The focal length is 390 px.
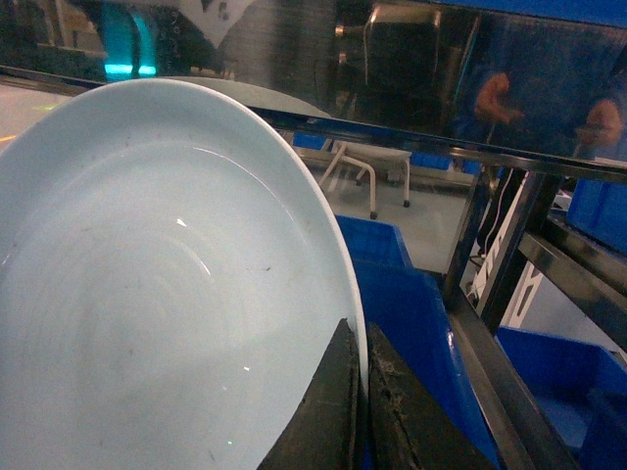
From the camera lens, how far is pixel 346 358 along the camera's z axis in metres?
0.082

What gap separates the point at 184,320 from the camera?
0.413 feet

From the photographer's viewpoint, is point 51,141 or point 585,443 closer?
point 51,141

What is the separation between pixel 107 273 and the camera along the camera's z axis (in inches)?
5.53

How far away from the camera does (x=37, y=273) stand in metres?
0.147

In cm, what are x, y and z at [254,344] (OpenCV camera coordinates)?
(-1.9, 3.0, 11.8)

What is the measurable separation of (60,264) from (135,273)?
34 mm

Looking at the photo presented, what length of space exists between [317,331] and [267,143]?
5.1 centimetres

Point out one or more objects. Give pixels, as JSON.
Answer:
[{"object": "blue tray", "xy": [407, 328]}]

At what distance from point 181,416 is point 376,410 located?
7.1cm

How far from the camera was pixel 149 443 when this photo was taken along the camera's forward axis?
122mm

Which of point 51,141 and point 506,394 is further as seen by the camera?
point 506,394

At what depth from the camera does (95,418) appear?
0.429 feet

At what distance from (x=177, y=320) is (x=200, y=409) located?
28 mm

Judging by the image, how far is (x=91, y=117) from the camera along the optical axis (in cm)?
13.7

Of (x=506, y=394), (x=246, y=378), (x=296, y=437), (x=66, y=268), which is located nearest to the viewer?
(x=296, y=437)

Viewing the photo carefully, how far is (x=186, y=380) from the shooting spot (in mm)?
122

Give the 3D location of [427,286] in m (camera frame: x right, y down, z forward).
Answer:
(0.144, 0.056, 0.518)
